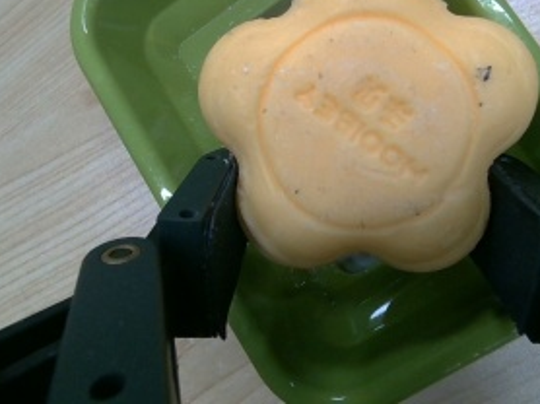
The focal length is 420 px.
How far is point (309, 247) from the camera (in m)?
0.068
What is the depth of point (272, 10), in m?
0.123
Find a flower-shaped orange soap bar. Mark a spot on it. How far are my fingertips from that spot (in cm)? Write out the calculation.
Where the fingertips would meet: at (350, 178), depth ≈ 11.2 cm
Flower-shaped orange soap bar: at (368, 92), depth ≈ 6.3 cm
Ahead = object depth - fingertip depth = 6.3 - 11.2 = -4.9 cm
Right of the fingertips ≈ -0.2 cm
Down from the fingertips ≈ -1.4 cm
Total distance = √(ahead² + right² + down²) = √((-4.9)² + (-0.2)² + (-1.4)²) = 5.1 cm
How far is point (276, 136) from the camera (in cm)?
6.4
